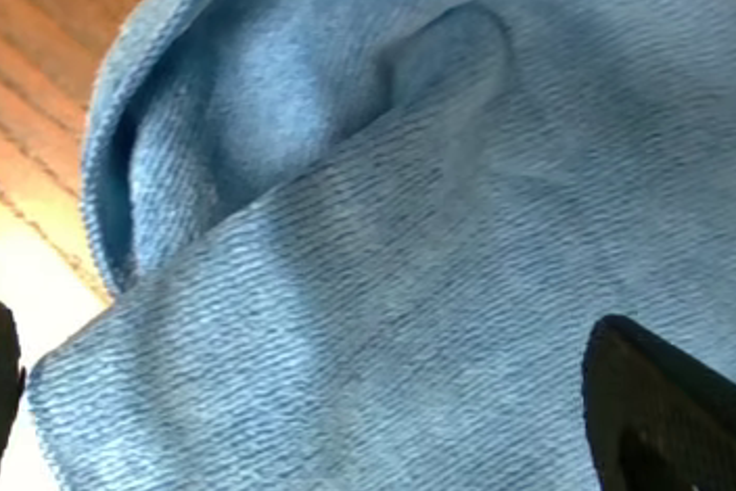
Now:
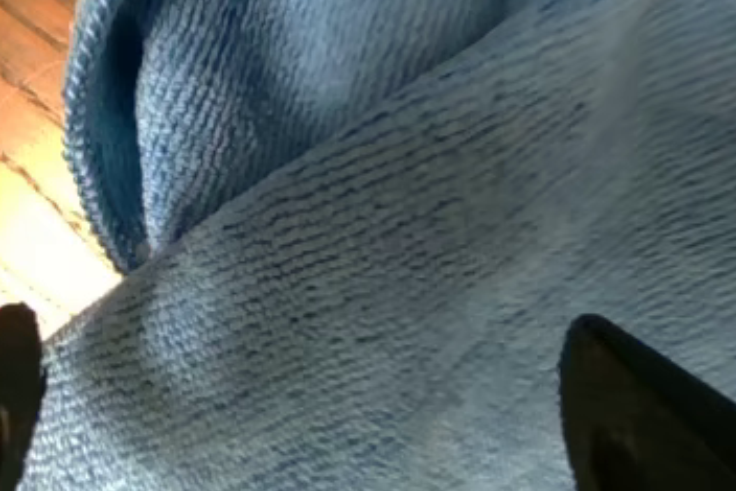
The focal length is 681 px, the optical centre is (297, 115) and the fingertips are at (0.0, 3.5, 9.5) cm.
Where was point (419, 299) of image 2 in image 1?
[327, 301]
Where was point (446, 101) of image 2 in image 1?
[342, 167]
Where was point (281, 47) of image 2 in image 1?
[234, 130]
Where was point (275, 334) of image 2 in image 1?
[230, 326]
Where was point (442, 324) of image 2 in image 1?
[344, 320]
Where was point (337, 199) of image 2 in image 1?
[271, 233]
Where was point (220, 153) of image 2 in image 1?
[191, 206]
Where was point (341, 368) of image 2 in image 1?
[276, 350]
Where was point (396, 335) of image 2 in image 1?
[312, 326]
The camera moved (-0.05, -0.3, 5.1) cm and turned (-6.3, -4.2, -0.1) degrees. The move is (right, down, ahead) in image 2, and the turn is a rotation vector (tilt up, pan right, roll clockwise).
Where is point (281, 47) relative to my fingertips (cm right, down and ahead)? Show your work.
In image 1: (234, 130)
Lens distortion: small
Without the rotation = (234, 130) rotated by (6.3, 4.2, 0.1) degrees = (284, 55)
Disparity in y = 55 - 47 = 8 px, too small to triangulate
Estimated depth ≈ 12.2 cm
Right of the camera = (x - centre x) × depth / focal length = (281 - 297) × 12.2 / 681 = -0.3 cm
Down from the camera = (y - centre y) × depth / focal length = (47 - 115) × 12.2 / 681 = -1.2 cm
Offset = (right, down, depth) - fingertips = (-0.3, -1.2, 12.2) - (0.0, 3.5, 9.5) = (-0.3, -4.7, 2.7) cm
Would closing now pinch that exact spot? no
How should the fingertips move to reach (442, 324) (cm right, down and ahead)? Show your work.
In image 1: (344, 320)
Lens distortion: small
Without the rotation = (344, 320) rotated by (6.3, 4.2, 0.1) degrees = (392, 242)
Disparity in y = 242 - 324 = -82 px
Pixels from centre = 242 - 115 = 127 px
Depth = (focal length × move down - pixels from centre × move ahead) / disparity = (681 × (-0.3) - 127 × 5.1) / (-82) = (-204.3 - 647.7) / (-82) = -852 / (-82) = 10.4 cm
Right of the camera = (x - centre x) × depth / focal length = (442 - 297) × 10.4 / 681 = 2.2 cm
Down from the camera = (y - centre y) × depth / focal length = (324 - 115) × 10.4 / 681 = 3.2 cm
Offset = (right, down, depth) - fingertips = (2.2, 3.2, 10.4) - (0.0, 3.5, 9.5) = (2.2, -0.3, 0.9) cm
Would closing now pinch that exact spot? maybe
